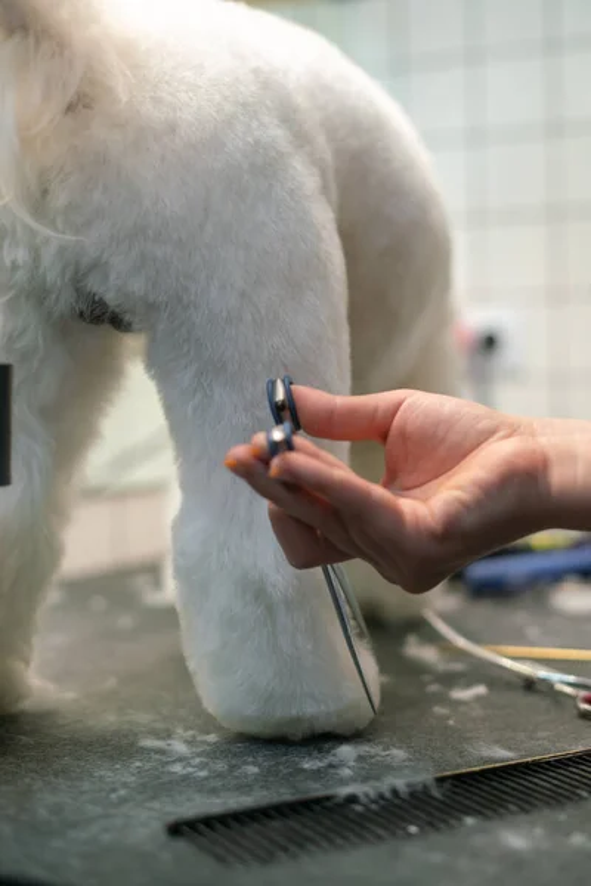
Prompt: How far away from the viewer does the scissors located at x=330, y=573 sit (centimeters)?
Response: About 90.2cm.

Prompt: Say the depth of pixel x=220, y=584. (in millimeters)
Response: About 894mm.

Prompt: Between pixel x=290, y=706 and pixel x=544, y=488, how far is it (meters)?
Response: About 0.195m.

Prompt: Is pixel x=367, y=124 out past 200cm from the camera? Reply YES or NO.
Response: NO.

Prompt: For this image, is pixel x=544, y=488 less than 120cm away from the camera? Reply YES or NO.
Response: YES.

